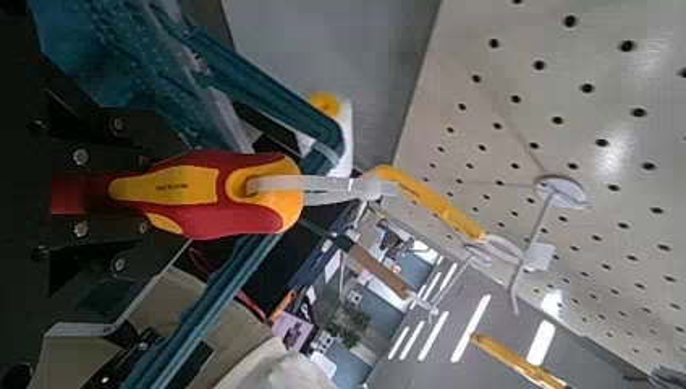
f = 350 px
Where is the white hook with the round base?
The white hook is on the perforated panel.
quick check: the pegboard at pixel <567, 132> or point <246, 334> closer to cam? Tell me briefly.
The pegboard at pixel <567, 132>.
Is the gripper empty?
No, it's holding something.
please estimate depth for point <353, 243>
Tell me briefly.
Somewhere near 426 millimeters.
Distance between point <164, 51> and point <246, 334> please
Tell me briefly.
I get 296 millimeters.
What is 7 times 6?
42
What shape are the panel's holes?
The holes in the panel are round.
